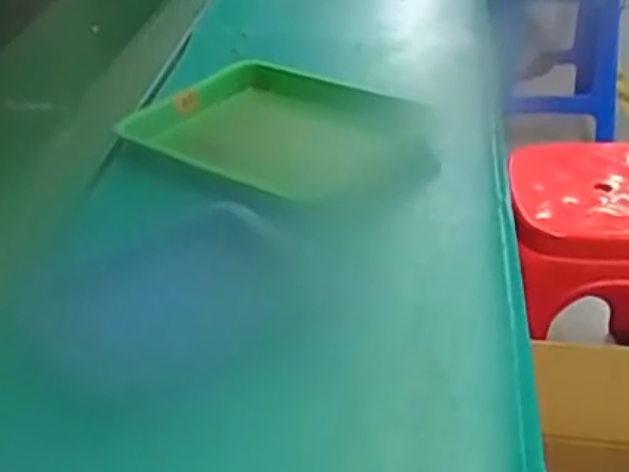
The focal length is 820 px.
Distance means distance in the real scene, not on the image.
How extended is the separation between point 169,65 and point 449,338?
0.465 meters

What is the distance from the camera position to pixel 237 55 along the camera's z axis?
33.58 inches

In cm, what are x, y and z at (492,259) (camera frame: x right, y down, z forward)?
(10.9, 1.5, 50.8)

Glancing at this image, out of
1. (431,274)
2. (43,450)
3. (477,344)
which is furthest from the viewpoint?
(431,274)

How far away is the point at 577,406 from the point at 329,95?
61.5 centimetres

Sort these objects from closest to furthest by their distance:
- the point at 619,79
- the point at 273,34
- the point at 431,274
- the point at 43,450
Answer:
the point at 43,450, the point at 431,274, the point at 273,34, the point at 619,79

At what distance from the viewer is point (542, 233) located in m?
1.114

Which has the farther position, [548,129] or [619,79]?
[619,79]

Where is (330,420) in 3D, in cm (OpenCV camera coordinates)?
(0.8, 9.2, 40.9)

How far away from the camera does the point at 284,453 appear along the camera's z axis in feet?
1.297

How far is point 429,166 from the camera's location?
60.4 cm

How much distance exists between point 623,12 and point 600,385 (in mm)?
1688

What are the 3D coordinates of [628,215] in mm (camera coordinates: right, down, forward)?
(418, -28, 1110)

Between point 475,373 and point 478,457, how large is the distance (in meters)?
0.057

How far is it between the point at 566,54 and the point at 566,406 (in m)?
1.559

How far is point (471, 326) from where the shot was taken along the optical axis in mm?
466

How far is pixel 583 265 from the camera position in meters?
1.114

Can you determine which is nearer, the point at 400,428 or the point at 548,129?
the point at 400,428

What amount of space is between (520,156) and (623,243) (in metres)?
0.227

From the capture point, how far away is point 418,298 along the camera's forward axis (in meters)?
0.489

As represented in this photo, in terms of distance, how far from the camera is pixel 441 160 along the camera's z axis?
0.608 m

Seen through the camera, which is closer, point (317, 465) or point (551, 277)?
point (317, 465)

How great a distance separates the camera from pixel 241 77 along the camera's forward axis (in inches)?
29.18
